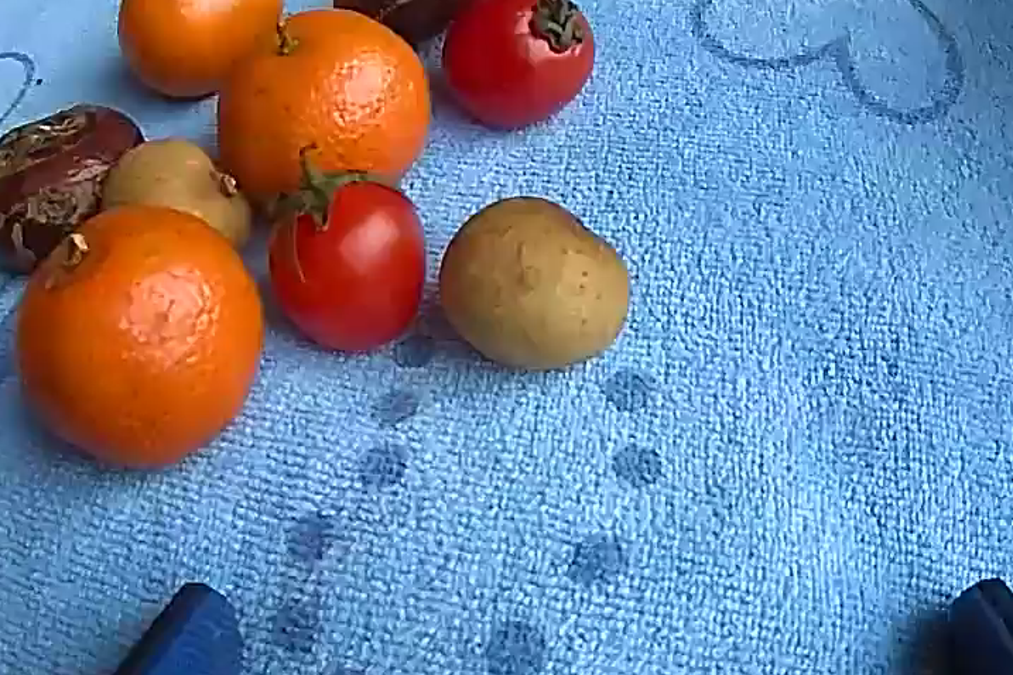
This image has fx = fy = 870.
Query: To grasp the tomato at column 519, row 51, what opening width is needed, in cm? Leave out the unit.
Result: 2.8
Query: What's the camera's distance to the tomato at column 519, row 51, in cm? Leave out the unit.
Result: 15.2
